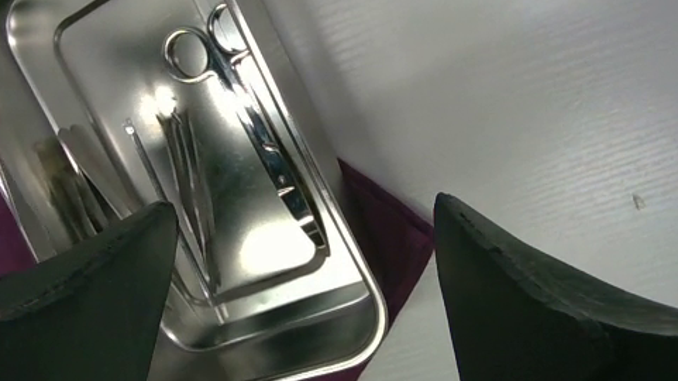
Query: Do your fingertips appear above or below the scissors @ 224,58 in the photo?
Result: below
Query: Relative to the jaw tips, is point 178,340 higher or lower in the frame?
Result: lower
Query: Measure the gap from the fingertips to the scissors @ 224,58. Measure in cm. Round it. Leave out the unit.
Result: 14
